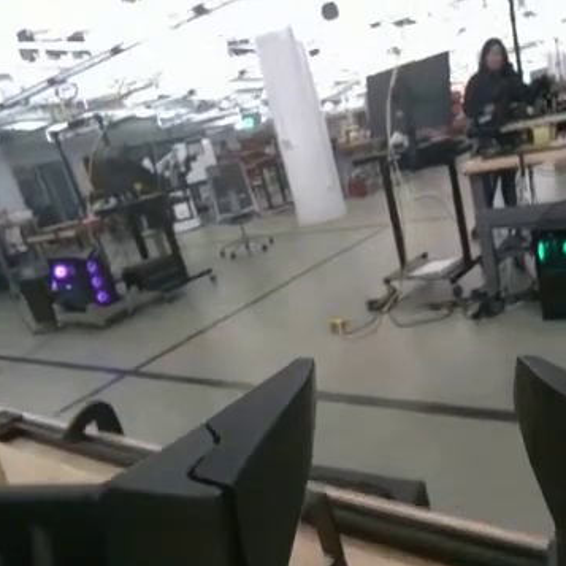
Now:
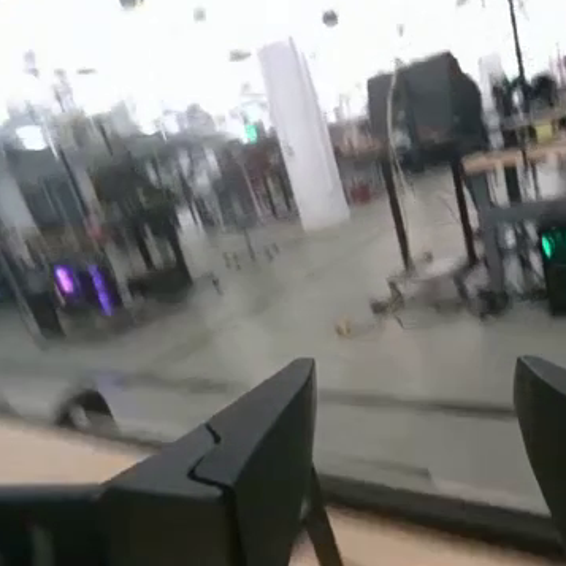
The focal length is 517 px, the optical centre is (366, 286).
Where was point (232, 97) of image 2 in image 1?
[227, 83]
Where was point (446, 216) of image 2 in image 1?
[441, 213]
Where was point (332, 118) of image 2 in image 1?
[329, 109]
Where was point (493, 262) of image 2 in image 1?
[489, 264]
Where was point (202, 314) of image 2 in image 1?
[197, 307]
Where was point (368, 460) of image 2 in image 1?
[362, 459]
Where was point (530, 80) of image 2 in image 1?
[529, 81]
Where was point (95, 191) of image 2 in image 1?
[91, 179]
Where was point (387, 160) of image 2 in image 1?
[385, 158]
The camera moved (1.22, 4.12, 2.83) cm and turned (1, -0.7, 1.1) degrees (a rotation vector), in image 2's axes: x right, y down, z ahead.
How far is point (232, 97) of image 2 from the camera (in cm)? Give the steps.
In image 1: (227, 83)
Lens distortion: small
With the camera's turn undone = (227, 83) rotated by (-1, 0.7, -1.1) degrees = (231, 97)
Parallax in x = 231 − 232 = -1 px, too small to triangulate
Depth by eye ≈ 523.9 cm
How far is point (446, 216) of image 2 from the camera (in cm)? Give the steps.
In image 1: (441, 213)
Lens distortion: small
With the camera's turn undone = (441, 213) rotated by (-1, 0.7, -1.1) degrees = (446, 221)
Parallax in y = 221 − 216 = 5 px, too small to triangulate
Depth by eye ≈ 455.9 cm
